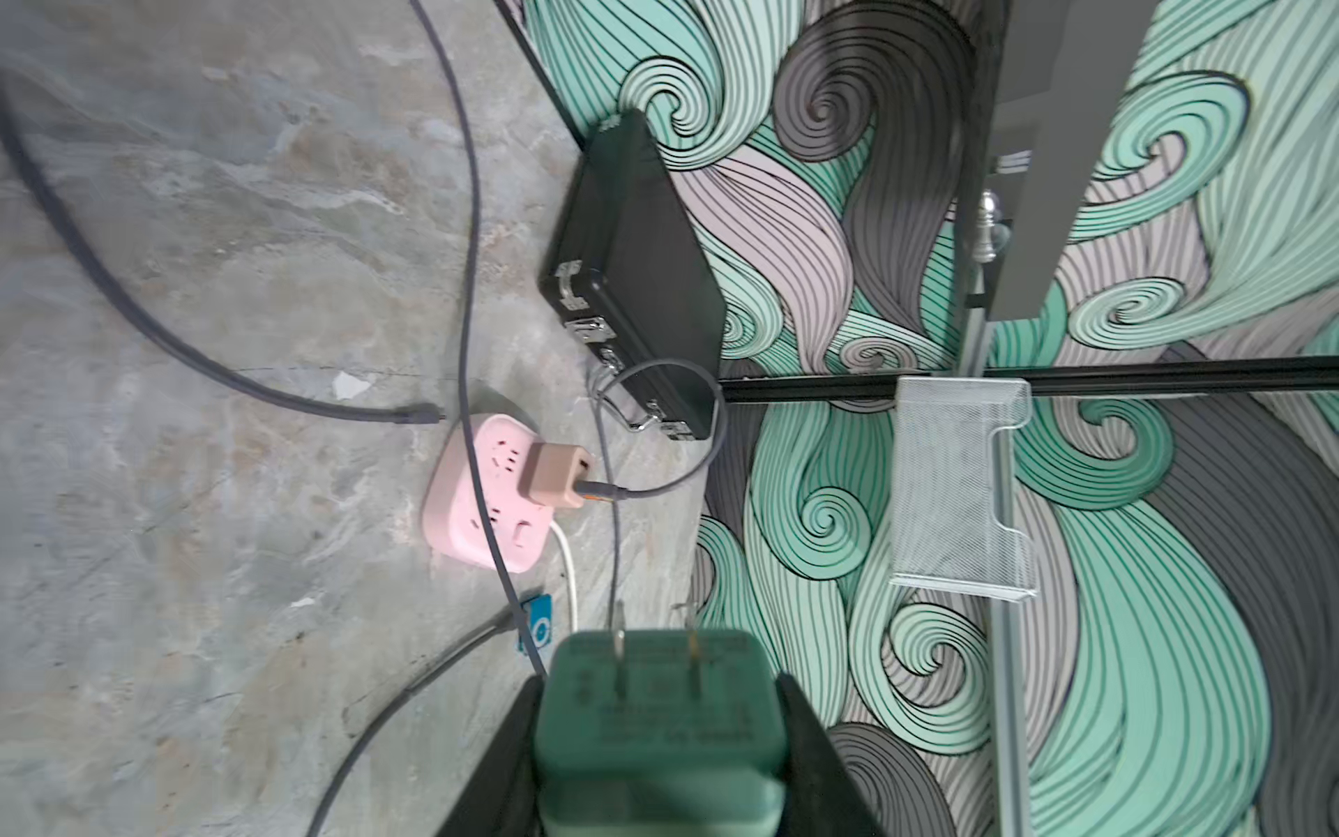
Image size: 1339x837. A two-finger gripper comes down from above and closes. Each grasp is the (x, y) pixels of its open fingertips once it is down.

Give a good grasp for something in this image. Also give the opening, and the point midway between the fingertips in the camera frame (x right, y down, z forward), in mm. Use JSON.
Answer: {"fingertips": [[579, 526], [581, 426]], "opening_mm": 66, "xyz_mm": [-57, 32, 332]}

